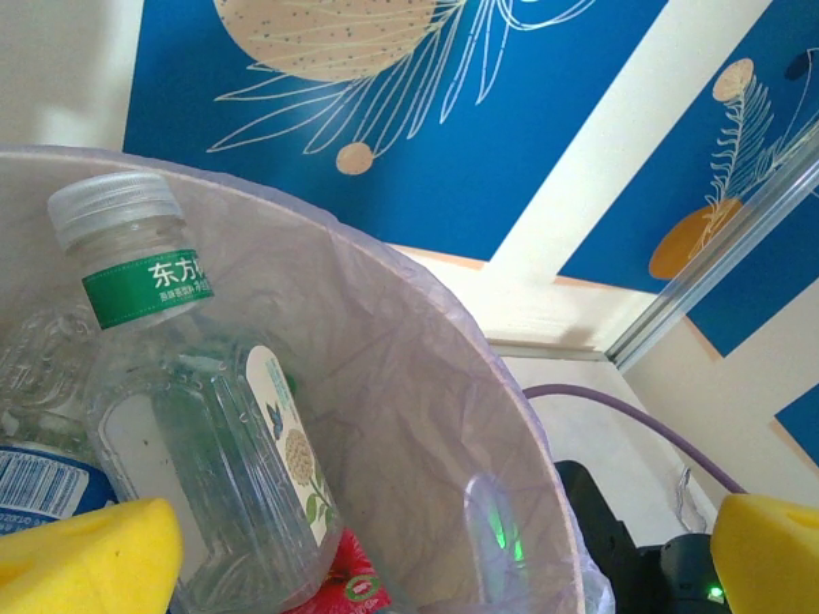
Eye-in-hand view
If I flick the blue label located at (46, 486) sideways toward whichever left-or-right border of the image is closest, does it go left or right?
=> left
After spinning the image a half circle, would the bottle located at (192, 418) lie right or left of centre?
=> right
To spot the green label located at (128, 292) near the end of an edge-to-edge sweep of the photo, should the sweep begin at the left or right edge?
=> right
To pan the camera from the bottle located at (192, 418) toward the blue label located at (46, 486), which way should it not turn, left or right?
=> right
